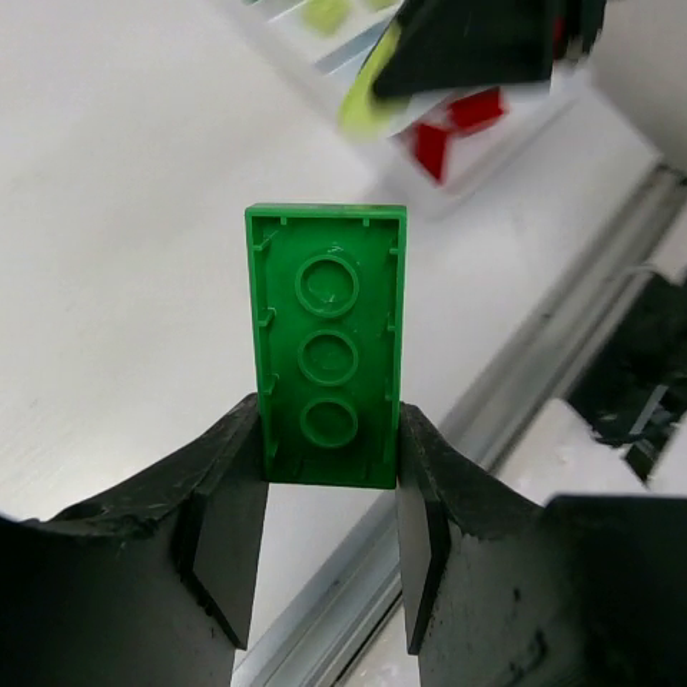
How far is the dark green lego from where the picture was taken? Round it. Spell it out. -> Twelve centimetres
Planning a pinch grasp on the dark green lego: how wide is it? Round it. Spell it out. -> Three centimetres
